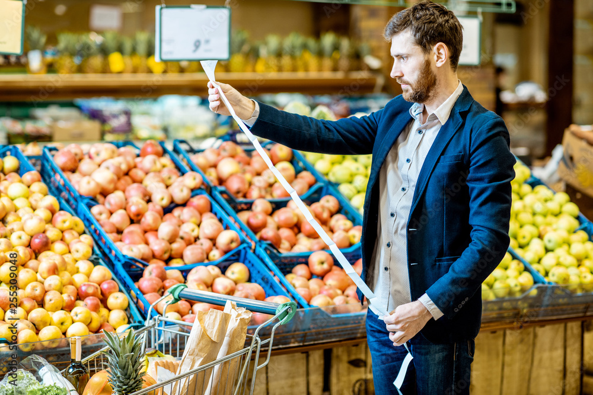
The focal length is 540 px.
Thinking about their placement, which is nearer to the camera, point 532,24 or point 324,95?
point 324,95

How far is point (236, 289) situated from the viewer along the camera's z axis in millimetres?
2285

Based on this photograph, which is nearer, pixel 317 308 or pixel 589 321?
pixel 317 308

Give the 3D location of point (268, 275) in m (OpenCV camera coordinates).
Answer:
(-0.12, 0.34, 2.33)

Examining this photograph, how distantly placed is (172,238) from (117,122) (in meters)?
3.12

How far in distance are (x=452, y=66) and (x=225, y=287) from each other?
1.28m

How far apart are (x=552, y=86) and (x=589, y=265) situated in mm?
4184

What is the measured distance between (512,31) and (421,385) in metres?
9.11

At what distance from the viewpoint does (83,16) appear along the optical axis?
569cm

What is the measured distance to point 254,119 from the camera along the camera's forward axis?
166 cm

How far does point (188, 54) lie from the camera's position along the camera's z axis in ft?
9.20

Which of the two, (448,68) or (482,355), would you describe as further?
(482,355)

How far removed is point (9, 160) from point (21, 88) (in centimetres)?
260

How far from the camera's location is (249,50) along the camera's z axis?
545 centimetres

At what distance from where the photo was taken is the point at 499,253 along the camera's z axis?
1428 mm

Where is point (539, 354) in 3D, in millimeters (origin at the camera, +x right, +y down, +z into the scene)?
(1160, 749, 2568)

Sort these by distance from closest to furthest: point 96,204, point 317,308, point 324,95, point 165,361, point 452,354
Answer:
point 165,361 < point 452,354 < point 317,308 < point 96,204 < point 324,95

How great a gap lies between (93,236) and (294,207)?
1.00 m

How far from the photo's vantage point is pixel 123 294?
211 cm

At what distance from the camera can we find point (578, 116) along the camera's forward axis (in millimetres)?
7359

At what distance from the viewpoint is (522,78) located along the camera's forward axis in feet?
31.1

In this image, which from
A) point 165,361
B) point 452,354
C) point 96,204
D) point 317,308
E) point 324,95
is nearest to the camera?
point 165,361

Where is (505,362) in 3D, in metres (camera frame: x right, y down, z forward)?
(0.97, 0.77, 2.50)
